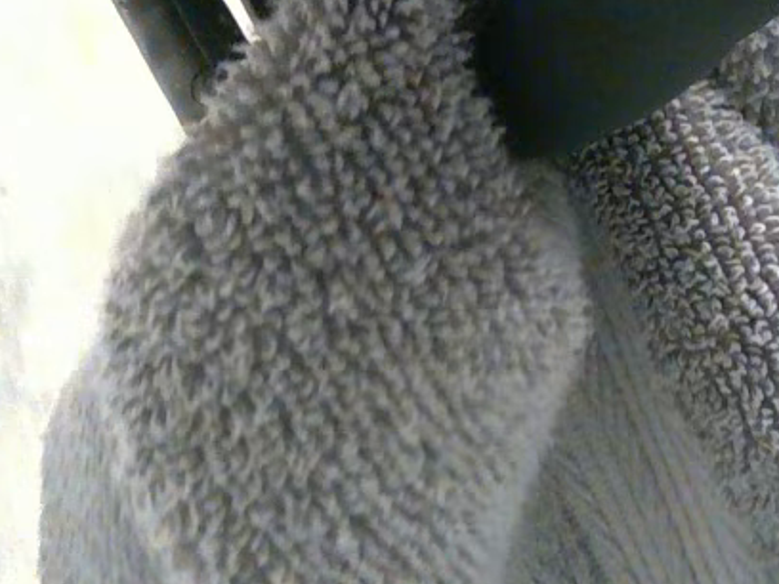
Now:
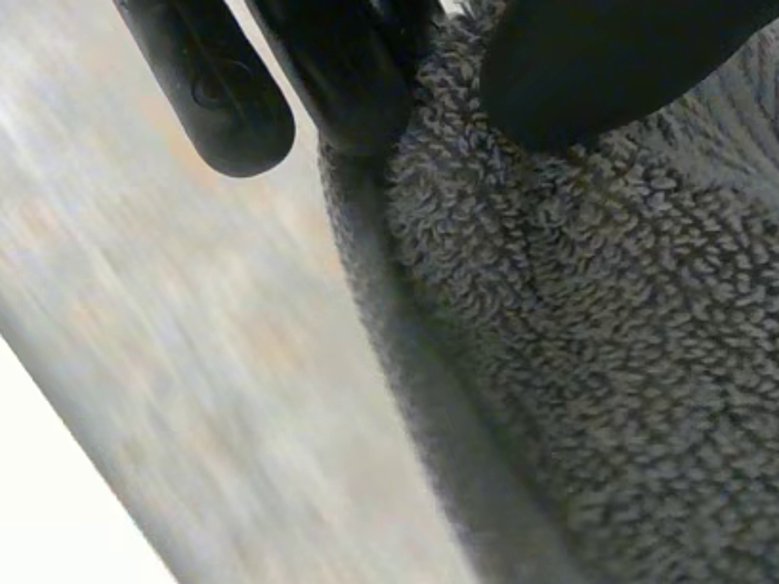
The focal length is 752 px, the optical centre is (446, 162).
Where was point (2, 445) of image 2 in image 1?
out of view
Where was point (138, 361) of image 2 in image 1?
out of view
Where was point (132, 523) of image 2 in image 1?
out of view
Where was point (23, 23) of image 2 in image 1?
out of view
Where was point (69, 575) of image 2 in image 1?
out of view
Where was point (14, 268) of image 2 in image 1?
out of view
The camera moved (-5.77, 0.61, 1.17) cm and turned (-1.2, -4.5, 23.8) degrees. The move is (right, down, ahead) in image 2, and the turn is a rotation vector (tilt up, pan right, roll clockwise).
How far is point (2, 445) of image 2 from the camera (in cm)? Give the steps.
Match in image 1: out of view, so can't triangulate
Estimated depth ≈ 60.2 cm
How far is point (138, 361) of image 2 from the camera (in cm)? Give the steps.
Match in image 1: out of view, so can't triangulate
Estimated depth ≈ 64.0 cm
